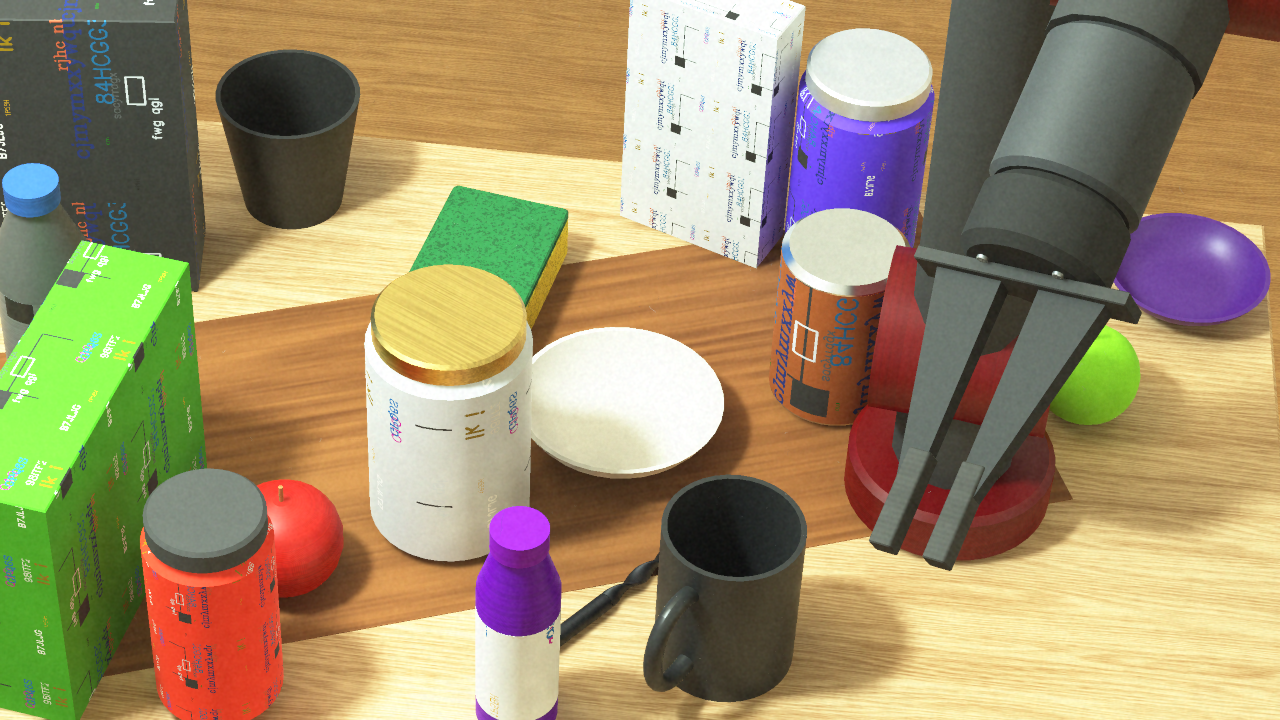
In camera coordinates, the jar near 447,409 has a depth of 5.0 feet.
In camera coordinates, the spot at 1161,610 has a depth of 5.2 feet.
In camera coordinates, the bowl near 1192,270 has a depth of 5.9 feet.
In camera coordinates, the spot at 505,713 has a depth of 4.9 feet.
